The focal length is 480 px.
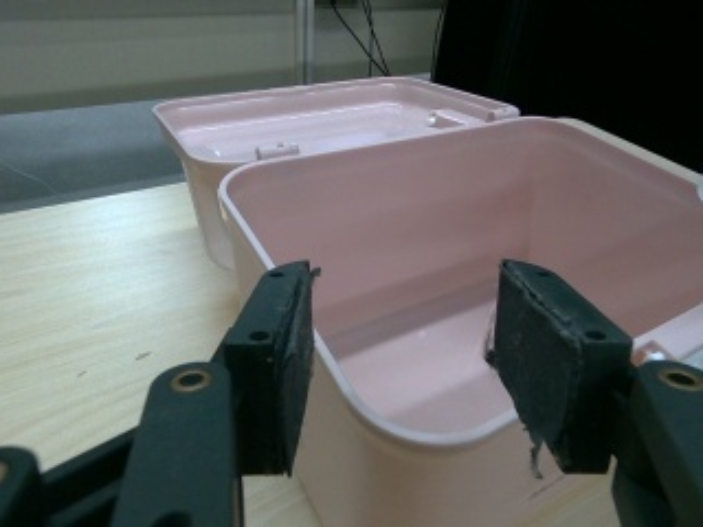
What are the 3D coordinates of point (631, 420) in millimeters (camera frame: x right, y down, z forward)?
(39, 22, 64)

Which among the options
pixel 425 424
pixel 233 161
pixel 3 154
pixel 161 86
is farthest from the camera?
pixel 3 154

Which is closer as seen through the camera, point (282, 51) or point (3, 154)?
point (282, 51)

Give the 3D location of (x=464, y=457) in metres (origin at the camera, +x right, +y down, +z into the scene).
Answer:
(0.030, 0.051, 0.123)

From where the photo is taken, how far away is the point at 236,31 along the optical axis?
57.25 inches

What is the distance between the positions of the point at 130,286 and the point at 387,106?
0.811 feet

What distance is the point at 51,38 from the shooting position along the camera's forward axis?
1248 millimetres

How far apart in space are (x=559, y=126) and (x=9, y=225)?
41.8 cm

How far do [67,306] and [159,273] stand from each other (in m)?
0.061

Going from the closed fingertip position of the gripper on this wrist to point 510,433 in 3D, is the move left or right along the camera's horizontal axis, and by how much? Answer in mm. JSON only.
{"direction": "right", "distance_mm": 28}

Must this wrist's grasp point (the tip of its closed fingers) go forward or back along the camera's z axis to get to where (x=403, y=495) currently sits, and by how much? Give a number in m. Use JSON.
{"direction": "forward", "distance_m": 0.019}

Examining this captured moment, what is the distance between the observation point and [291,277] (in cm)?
9.7

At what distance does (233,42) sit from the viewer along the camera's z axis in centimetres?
146.7

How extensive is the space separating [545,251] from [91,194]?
1650 millimetres

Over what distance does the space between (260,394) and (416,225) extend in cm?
22.4

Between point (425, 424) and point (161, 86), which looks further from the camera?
point (161, 86)

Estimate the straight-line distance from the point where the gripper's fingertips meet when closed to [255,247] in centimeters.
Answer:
7.6

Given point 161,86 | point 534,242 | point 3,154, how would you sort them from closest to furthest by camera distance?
point 534,242, point 161,86, point 3,154

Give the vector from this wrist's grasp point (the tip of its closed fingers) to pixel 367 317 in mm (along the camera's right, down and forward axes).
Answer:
(-2, 28, 201)

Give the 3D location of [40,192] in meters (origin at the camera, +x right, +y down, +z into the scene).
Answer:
(-1.029, -0.237, 1.605)

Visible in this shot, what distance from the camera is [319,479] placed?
0.188 m

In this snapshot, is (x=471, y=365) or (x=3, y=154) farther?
(x=3, y=154)

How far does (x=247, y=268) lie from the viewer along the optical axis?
0.194 m

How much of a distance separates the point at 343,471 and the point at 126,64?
150.8cm

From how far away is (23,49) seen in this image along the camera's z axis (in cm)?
123.7

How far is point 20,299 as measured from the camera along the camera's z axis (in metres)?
0.322

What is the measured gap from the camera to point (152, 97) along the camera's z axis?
1.458 meters
